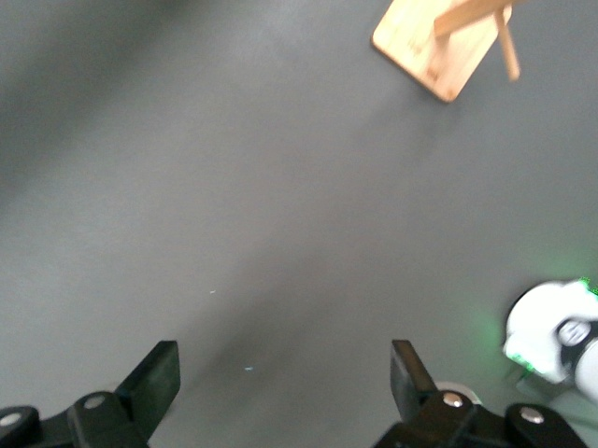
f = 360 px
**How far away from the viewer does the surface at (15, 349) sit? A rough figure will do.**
577 mm from the camera.

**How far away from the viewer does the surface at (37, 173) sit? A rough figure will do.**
513 mm from the camera.

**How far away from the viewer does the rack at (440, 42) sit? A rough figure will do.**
525 mm from the camera.

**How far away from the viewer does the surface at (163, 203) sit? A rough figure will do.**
547 mm from the camera.

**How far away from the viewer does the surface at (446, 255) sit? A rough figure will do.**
632 mm from the camera.

